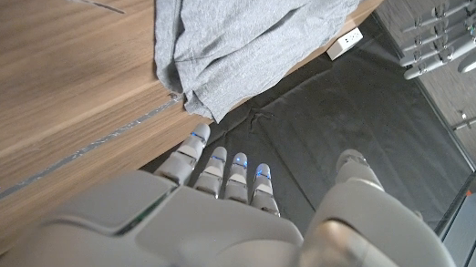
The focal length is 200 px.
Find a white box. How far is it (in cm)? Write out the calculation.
Position in the image: (344, 43)
Edge pixels: (328, 54), (360, 33)
Span in pixels = √((360 − 328)² + (54 − 33)²) = 38 px
True span ≈ 15.7 cm
Distance = focal length × true span ÷ span in pixels = 200 × 15.7 ÷ 38 = 82.6 cm
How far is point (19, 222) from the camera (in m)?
0.368
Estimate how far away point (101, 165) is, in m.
0.389
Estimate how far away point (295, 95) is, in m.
0.745
